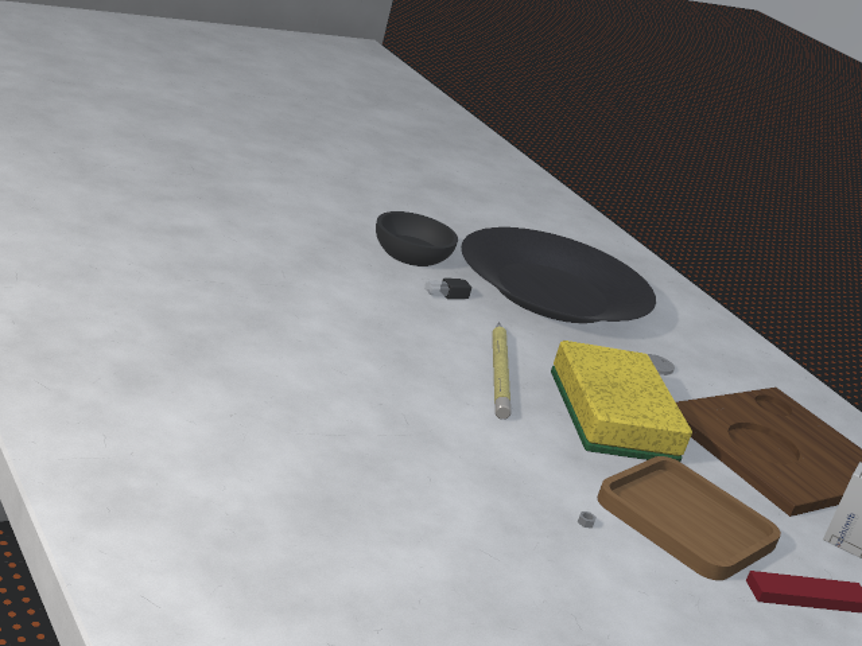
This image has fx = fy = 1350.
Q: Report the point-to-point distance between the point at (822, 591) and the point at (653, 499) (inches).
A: 4.5
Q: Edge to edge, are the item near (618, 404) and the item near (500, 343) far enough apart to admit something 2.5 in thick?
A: No
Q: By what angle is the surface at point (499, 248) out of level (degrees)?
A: 27
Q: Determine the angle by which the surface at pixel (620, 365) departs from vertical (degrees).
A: 90
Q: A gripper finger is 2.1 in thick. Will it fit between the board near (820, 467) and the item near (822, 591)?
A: Yes
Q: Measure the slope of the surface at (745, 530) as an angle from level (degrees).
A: 1
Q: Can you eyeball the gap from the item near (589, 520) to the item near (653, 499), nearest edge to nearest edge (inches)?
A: 0.8
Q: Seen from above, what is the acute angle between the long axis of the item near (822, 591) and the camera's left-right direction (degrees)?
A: 9
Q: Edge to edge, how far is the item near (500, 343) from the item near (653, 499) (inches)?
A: 3.3
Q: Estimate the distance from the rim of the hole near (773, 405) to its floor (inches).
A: 0.2
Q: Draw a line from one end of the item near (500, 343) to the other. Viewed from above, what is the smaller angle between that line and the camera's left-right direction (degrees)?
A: 89
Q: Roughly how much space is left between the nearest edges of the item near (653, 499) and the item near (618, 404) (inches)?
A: 0.4
